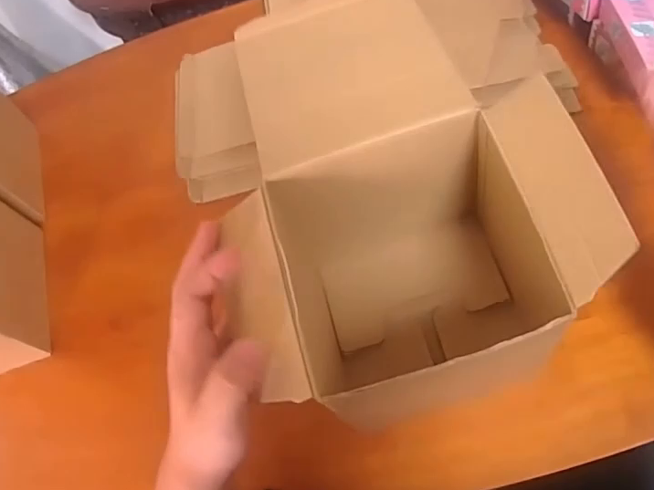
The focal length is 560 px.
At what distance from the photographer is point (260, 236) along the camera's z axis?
0.353 m

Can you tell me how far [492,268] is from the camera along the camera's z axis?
454mm

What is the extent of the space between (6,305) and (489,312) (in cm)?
44.0

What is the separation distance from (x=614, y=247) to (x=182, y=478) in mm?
287

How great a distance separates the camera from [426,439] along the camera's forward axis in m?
0.426

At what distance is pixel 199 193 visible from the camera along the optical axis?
547 millimetres

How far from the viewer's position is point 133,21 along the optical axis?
28.81 inches

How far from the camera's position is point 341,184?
38.1cm

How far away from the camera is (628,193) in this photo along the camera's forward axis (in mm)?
456

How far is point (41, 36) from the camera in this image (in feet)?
3.275

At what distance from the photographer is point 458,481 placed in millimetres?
409

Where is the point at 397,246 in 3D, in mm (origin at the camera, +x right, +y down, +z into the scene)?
(62, 2, 488)

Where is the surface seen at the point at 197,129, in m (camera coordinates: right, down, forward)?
(-0.136, -0.122, 0.571)

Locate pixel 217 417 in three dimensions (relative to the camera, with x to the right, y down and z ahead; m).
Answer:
(-0.062, 0.098, 0.303)

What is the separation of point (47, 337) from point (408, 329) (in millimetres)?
368
